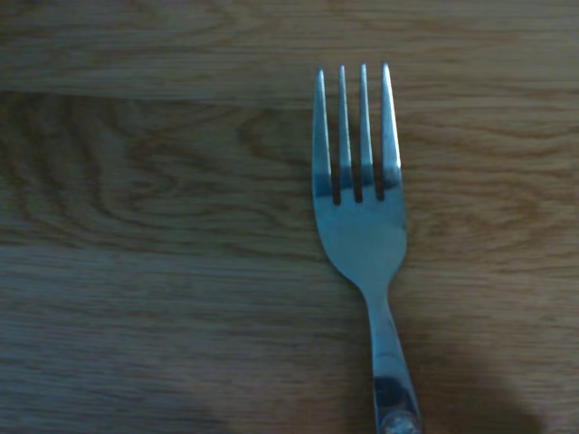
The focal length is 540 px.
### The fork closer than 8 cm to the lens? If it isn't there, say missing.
No.

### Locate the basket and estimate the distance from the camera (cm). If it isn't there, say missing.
missing

